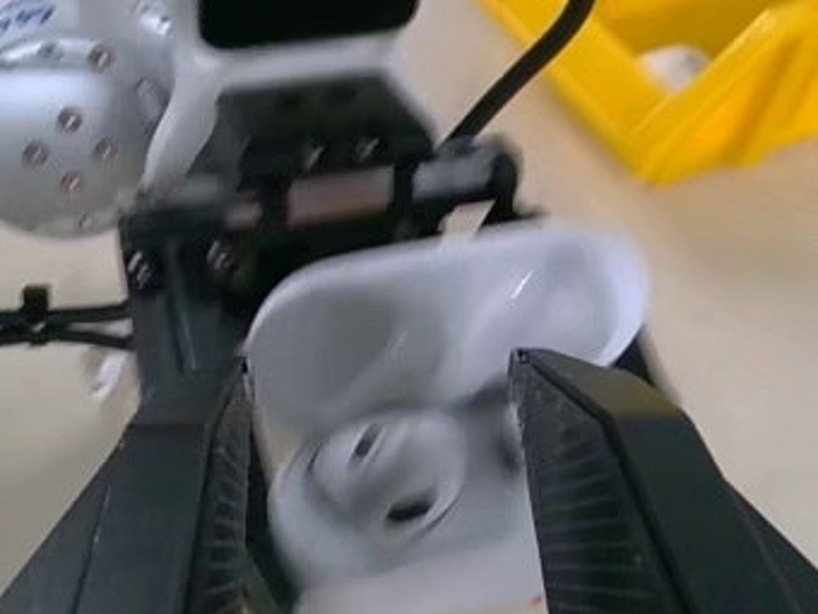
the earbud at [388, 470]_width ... 2 centimetres
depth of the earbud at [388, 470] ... 13 centimetres
